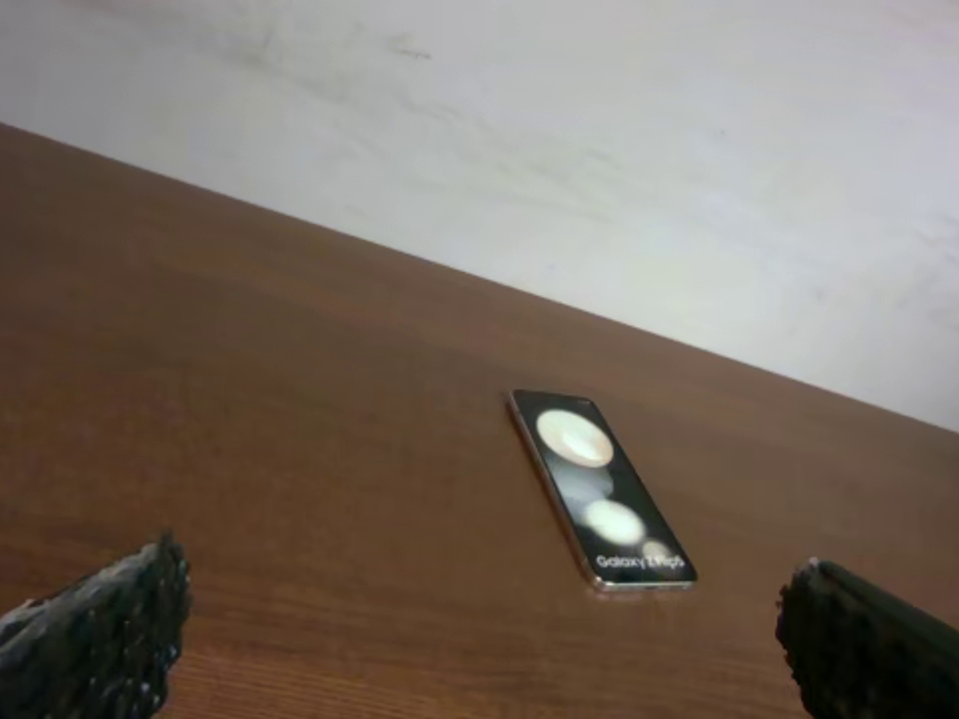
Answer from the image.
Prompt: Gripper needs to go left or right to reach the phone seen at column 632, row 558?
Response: right

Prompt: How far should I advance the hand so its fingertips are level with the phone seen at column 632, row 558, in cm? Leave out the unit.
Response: 20.8

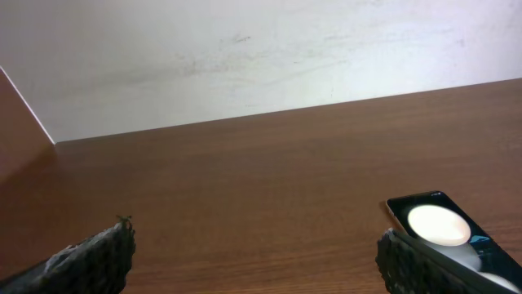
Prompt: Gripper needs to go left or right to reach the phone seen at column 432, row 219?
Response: right

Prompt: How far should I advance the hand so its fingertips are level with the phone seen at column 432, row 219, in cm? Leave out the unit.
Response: 15.5

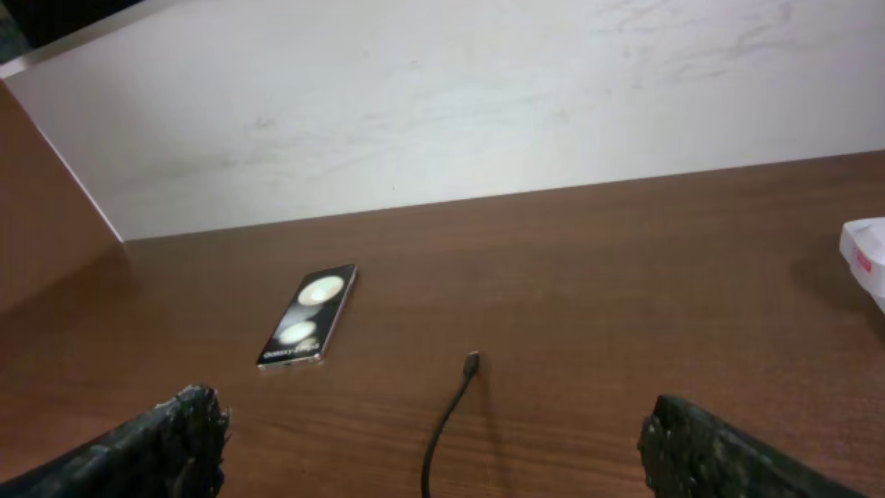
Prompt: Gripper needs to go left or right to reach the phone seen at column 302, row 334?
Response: left

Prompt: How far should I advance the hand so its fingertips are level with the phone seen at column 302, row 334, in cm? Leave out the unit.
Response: 31.4

